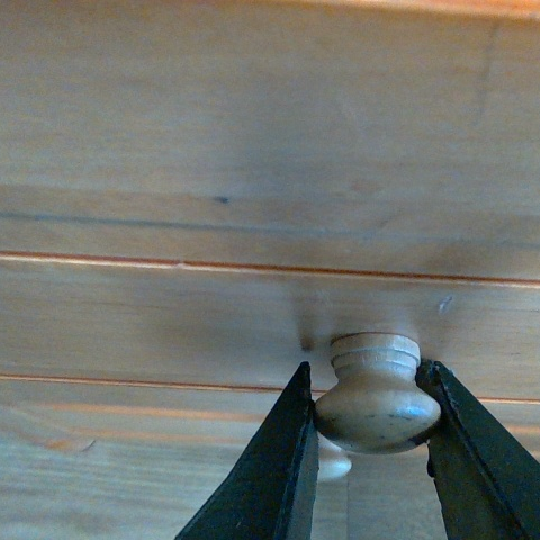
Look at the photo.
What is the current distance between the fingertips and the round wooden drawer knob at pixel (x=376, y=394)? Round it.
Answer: 0.02 metres.
